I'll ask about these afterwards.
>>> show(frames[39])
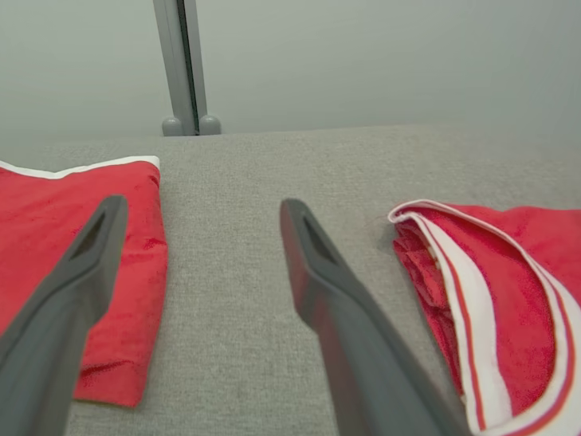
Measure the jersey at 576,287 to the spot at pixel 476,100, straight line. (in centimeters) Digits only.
53.8
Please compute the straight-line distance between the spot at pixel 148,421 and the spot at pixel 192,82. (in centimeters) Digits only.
59.3
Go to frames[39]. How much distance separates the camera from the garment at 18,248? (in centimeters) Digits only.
22.4
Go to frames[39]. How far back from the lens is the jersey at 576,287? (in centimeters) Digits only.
24.9
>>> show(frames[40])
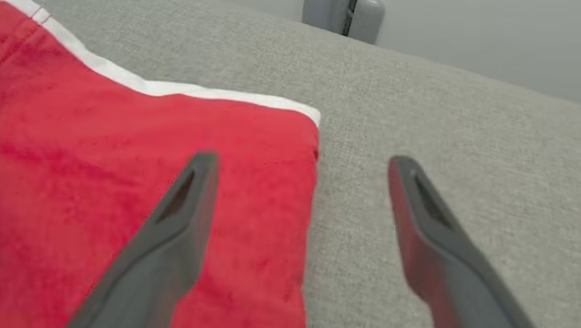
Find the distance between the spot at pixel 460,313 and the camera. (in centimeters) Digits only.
6.9
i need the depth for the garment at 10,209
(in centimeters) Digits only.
17.8
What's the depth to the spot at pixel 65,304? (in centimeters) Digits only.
16.2
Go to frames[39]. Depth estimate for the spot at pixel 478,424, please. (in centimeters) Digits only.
19.0
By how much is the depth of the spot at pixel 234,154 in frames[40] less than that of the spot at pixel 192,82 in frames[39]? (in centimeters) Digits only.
46.0
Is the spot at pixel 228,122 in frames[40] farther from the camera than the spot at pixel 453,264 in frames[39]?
No.
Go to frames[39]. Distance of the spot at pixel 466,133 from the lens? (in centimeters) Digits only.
43.9
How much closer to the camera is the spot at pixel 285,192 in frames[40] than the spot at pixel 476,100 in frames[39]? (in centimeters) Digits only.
51.6
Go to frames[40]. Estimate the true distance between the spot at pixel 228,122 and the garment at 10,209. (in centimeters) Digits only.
9.8
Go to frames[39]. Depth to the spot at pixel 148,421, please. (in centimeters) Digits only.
19.2
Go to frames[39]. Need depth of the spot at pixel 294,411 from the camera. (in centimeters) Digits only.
20.3
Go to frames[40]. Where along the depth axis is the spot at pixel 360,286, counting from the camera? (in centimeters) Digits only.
18.4
